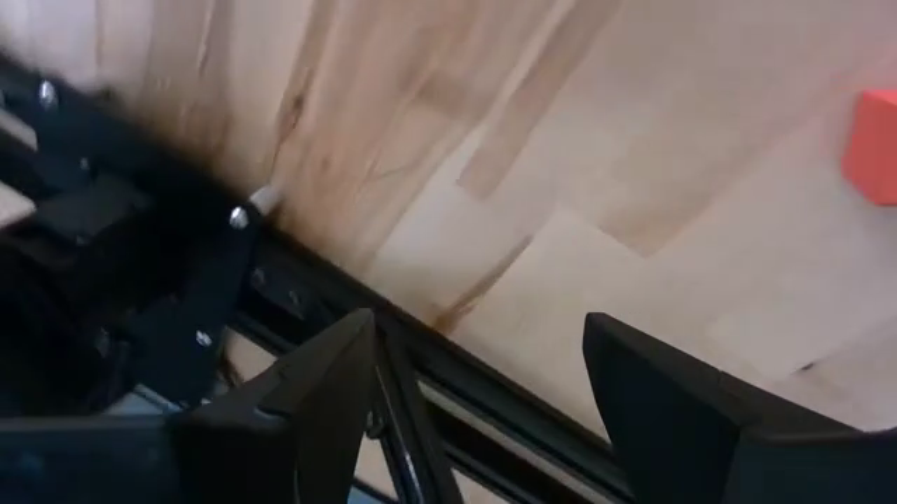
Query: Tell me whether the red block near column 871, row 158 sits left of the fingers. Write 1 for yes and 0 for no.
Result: 0
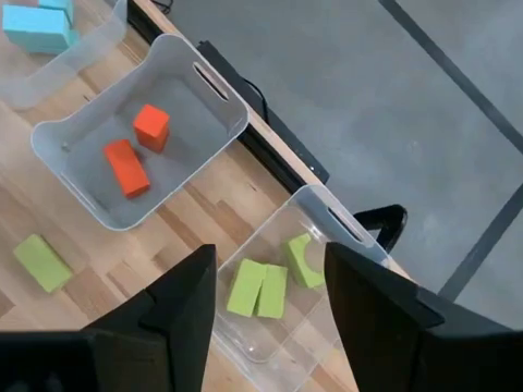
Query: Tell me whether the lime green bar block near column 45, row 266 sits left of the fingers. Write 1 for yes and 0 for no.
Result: 1
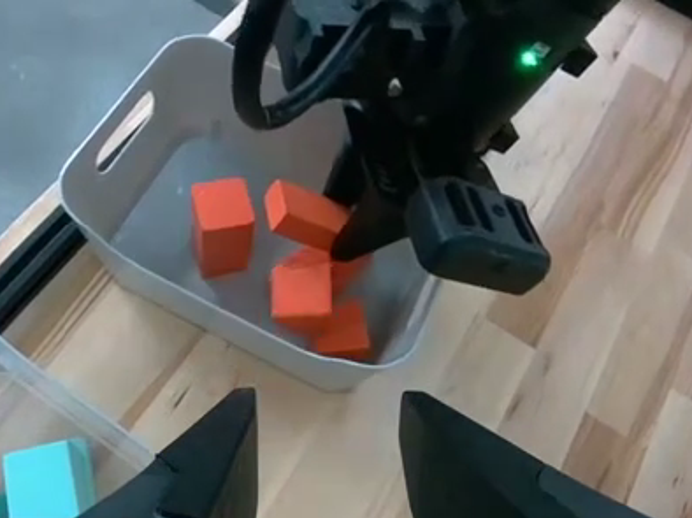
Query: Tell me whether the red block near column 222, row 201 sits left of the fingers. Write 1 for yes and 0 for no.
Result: 1
